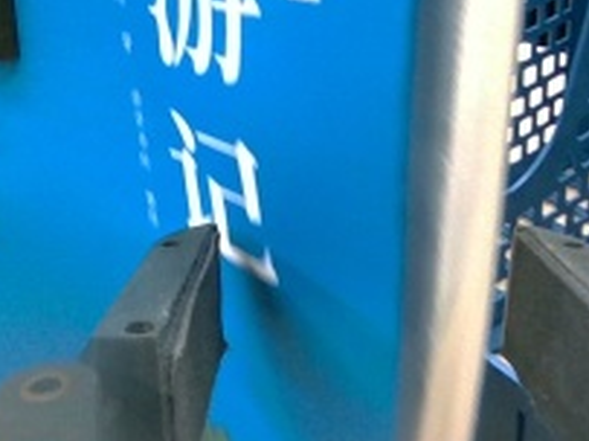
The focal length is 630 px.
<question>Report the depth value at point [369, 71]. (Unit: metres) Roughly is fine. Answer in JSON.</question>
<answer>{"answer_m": 0.08}</answer>
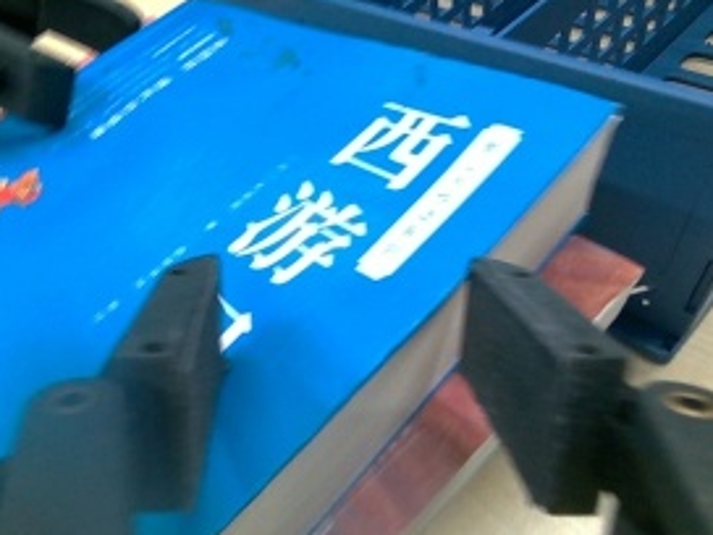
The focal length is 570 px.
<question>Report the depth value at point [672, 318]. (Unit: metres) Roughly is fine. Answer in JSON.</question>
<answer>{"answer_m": 0.20}</answer>
